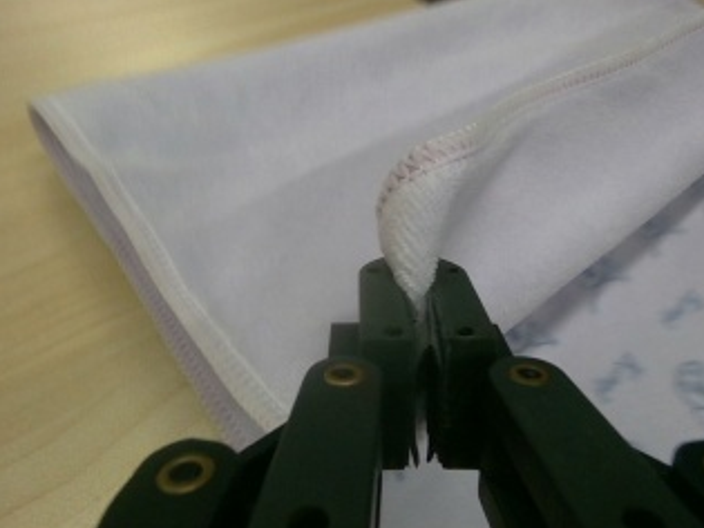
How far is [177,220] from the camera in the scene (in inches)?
6.67

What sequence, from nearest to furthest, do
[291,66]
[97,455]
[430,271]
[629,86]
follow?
1. [430,271]
2. [97,455]
3. [629,86]
4. [291,66]

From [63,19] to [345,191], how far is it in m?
0.167

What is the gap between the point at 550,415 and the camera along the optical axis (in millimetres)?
62

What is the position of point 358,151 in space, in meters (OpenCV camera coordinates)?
(0.003, -0.048, 0.209)

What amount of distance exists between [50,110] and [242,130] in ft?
0.217

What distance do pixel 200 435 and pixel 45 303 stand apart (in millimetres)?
69

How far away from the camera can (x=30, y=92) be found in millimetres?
208

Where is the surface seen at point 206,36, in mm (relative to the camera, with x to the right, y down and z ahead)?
(-74, -116, 249)

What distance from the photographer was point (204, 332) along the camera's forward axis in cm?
13.7

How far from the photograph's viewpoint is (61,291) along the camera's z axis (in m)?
0.163

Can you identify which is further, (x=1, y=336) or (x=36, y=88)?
(x=36, y=88)

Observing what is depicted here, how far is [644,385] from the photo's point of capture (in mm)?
187

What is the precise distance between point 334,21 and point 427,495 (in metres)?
0.249

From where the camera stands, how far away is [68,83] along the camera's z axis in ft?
0.703

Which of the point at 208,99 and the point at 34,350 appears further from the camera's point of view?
the point at 208,99

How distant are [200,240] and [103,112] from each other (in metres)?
0.058

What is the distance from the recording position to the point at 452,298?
0.091 metres

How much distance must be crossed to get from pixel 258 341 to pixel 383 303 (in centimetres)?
7.6

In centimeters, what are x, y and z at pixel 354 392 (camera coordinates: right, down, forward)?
(0.0, 1.8, 6.9)

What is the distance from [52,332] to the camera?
0.511ft

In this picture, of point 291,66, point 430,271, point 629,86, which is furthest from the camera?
point 291,66
